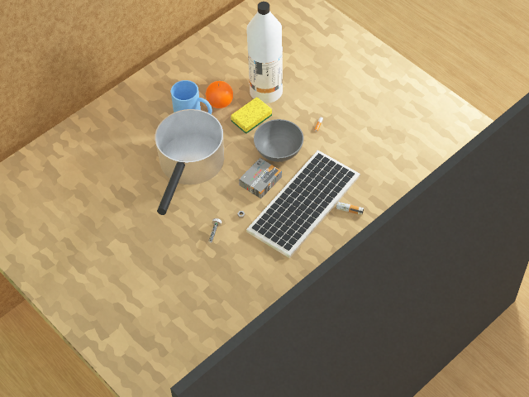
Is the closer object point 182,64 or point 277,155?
point 277,155

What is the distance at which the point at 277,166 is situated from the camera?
265.7cm

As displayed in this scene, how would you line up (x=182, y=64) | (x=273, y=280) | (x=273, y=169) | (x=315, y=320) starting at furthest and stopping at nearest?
(x=182, y=64) → (x=273, y=169) → (x=273, y=280) → (x=315, y=320)

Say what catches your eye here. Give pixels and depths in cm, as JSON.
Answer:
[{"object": "keyboard", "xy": [302, 203], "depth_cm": 256.7}, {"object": "box", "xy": [260, 178], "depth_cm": 260.2}]

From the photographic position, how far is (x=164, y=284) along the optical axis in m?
2.462

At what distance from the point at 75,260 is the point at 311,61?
0.860 metres

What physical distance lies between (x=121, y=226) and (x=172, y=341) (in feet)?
1.144

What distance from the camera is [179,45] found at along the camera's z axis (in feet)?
9.552

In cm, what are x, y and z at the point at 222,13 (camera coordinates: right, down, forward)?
(-12.2, -53.8, 305.2)

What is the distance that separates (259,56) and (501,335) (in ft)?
3.801

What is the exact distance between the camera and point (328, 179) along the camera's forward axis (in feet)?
8.565

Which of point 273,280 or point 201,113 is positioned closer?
point 273,280

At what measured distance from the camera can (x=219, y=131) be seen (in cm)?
264.5

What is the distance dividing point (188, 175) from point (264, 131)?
24.0 centimetres

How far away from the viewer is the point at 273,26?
258.4 cm

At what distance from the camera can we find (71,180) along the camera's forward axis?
2.645m

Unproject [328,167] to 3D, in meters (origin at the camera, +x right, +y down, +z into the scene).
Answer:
(0.161, -0.078, 2.630)

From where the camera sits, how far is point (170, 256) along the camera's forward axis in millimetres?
2506
